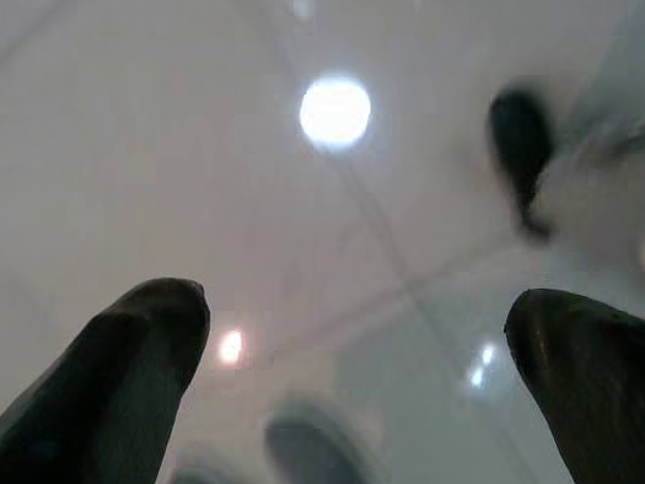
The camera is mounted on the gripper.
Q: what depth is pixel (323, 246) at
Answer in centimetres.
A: 66.0cm.
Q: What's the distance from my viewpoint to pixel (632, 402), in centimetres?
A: 6.5cm.
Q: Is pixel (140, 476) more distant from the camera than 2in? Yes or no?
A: Yes.
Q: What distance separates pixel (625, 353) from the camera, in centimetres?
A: 6.9cm.
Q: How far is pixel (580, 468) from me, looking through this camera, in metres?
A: 0.081m.
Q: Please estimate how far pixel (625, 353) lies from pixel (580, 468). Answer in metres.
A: 0.024m.
